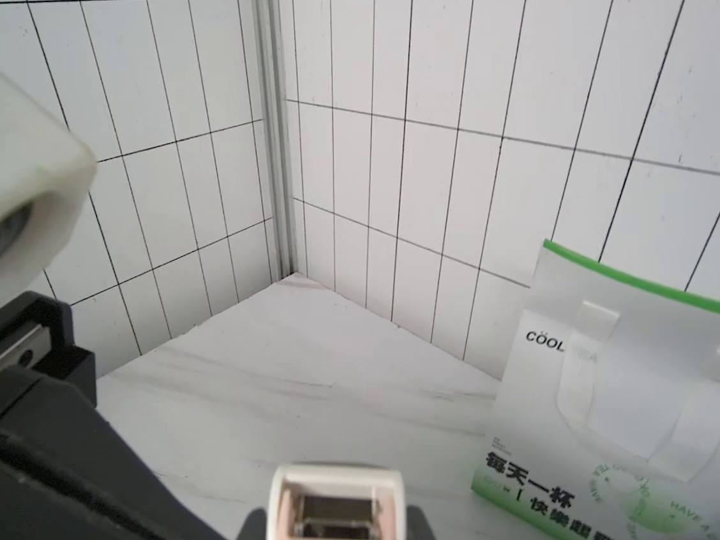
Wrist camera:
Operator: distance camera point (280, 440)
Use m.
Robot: Roughly 0.511 m.
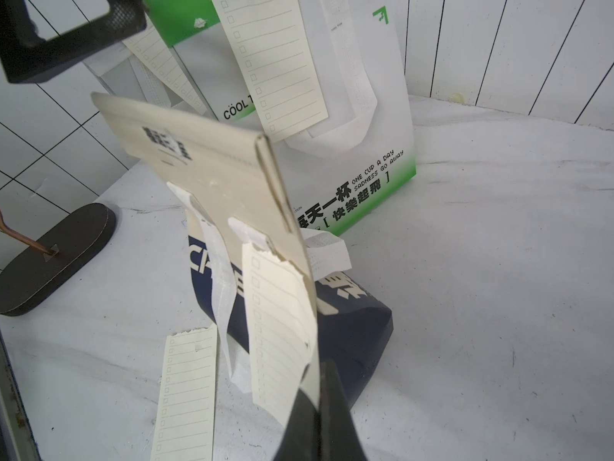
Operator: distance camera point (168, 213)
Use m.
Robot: Roughly 0.470 m.
